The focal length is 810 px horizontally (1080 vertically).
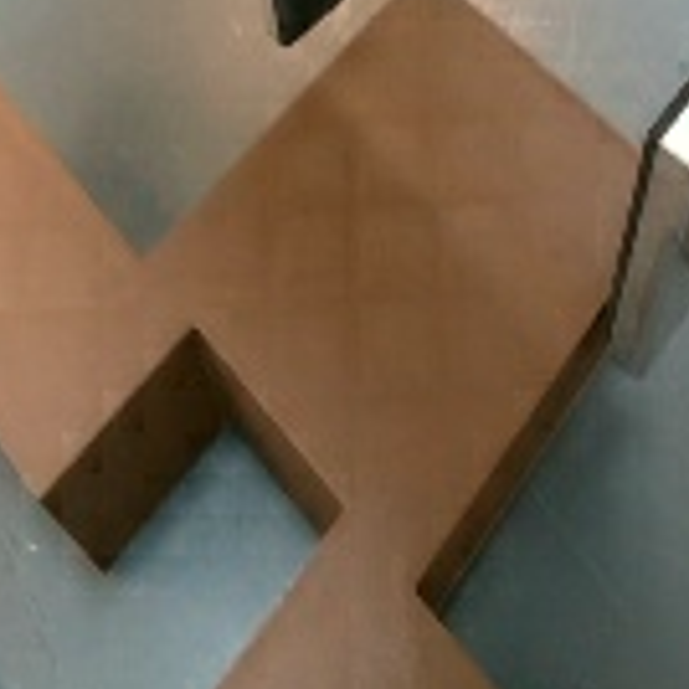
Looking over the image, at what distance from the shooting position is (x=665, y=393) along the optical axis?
15.2 centimetres

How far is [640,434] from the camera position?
0.150m

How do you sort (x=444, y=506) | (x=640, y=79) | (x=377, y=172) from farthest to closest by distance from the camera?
(x=640, y=79) → (x=377, y=172) → (x=444, y=506)

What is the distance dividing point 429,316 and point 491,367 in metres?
0.012

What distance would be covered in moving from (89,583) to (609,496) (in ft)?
0.313

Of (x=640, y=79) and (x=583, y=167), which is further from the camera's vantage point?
(x=640, y=79)

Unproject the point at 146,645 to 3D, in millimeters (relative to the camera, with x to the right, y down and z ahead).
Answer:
(-34, 39, 144)

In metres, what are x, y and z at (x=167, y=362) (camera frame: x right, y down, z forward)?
(-0.028, 0.002, 0.130)

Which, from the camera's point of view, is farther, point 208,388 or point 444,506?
point 208,388

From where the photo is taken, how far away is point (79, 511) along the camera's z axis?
0.434 ft

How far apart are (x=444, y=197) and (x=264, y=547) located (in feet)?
0.189

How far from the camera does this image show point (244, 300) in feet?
0.431

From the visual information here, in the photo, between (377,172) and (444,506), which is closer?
(444,506)

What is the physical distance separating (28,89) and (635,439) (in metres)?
0.145

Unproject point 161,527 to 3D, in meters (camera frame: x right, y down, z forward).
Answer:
(-0.033, 0.025, 0.152)

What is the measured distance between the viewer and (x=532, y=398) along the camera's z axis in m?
0.122

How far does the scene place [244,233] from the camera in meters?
0.136

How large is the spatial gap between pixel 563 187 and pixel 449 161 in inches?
0.78

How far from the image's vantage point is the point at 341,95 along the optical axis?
0.474ft

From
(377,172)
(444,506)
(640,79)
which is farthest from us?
(640,79)

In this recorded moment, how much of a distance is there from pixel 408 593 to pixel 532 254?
47 millimetres

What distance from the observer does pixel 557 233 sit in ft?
0.431

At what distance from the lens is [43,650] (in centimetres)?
14.6
